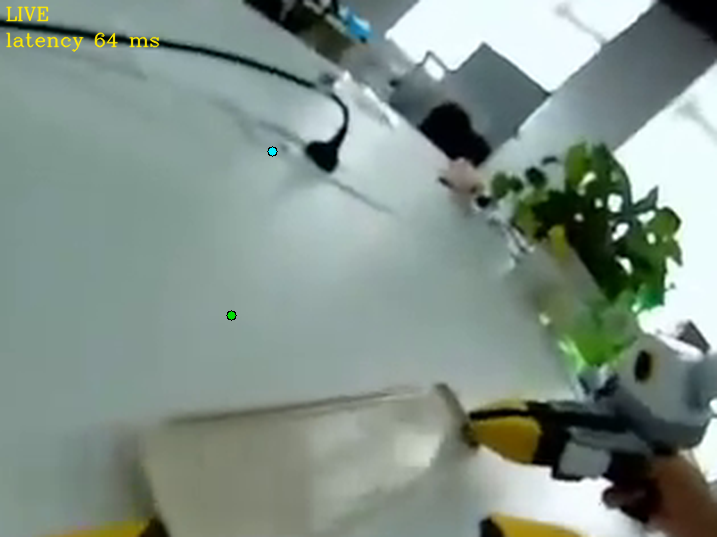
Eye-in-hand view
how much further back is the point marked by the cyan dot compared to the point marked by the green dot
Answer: Around 167 mm, I think.
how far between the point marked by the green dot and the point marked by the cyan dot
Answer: About 204 mm apart.
